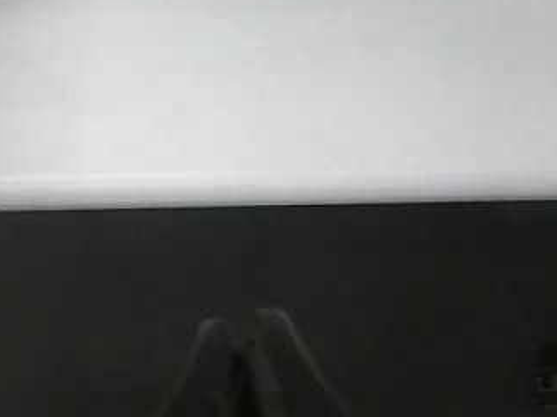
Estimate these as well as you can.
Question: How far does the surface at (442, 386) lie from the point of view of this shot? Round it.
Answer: Roughly 1.03 m.

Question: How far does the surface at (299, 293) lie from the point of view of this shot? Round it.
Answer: Roughly 1.05 m.

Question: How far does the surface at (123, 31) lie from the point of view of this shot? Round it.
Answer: Roughly 0.39 m.

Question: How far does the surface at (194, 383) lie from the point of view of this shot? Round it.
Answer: Roughly 0.09 m.

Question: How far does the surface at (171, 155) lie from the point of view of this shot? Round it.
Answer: Roughly 0.37 m.

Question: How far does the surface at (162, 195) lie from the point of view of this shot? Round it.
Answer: Roughly 0.36 m.

